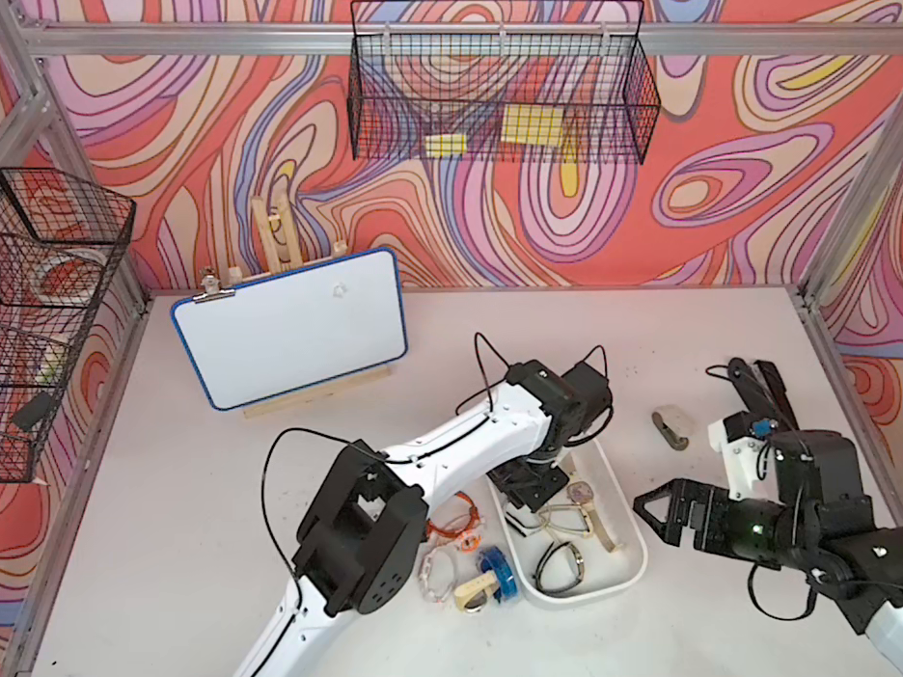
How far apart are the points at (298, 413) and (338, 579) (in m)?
0.479
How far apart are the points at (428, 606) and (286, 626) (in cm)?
30.0
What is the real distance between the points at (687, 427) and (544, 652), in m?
0.382
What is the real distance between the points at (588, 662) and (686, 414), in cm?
39.0
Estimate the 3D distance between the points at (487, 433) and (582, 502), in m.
0.363
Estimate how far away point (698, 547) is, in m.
0.683
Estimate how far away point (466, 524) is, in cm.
91.8
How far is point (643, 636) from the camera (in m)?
0.864
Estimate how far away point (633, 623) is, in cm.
87.4
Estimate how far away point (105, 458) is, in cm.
102.7
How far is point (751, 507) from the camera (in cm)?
68.3
